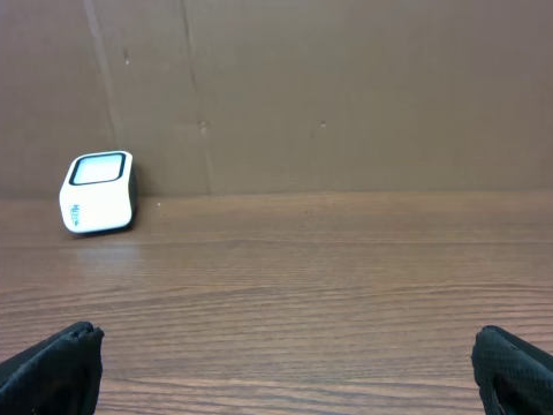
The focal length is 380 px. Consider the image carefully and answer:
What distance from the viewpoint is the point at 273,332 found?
1.147 feet

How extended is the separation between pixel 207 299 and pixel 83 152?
0.403 meters

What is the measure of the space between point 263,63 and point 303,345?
0.408 metres

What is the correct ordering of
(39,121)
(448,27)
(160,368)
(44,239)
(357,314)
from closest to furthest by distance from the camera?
(160,368)
(357,314)
(448,27)
(44,239)
(39,121)

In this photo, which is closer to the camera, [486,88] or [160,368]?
[160,368]

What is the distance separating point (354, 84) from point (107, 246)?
1.385 ft

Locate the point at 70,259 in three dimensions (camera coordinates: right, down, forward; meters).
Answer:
(-0.263, 0.067, 0.491)

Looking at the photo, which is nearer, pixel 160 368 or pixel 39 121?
pixel 160 368

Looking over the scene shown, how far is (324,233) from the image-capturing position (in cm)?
51.0

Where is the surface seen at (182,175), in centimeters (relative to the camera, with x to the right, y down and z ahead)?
(-16.0, -5.5, 65.1)

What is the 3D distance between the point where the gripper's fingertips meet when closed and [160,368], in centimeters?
27.0

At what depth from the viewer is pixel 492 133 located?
0.573 meters

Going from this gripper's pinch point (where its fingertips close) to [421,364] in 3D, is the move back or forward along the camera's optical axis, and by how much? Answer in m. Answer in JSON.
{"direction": "forward", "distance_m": 0.209}

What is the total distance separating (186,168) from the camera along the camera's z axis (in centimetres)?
64.5

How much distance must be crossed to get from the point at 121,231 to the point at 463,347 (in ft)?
1.523

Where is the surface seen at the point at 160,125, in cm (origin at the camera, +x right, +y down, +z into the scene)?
(-18.7, -13.4, 61.5)

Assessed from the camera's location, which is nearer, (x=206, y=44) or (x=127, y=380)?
(x=127, y=380)

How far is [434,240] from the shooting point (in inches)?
18.75

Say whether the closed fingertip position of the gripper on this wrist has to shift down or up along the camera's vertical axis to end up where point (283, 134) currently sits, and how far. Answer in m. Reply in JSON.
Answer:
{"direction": "up", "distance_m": 0.152}

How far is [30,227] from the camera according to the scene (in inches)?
22.94

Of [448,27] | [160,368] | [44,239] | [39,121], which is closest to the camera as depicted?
[160,368]

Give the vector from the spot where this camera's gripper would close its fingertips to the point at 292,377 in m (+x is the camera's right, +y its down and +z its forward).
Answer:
(0.008, 0.104, 0.208)

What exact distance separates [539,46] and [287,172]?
0.416 m

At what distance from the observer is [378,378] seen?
0.295m

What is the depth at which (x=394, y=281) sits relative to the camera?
405mm

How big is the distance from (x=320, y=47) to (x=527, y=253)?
1.277 feet

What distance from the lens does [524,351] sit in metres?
0.075
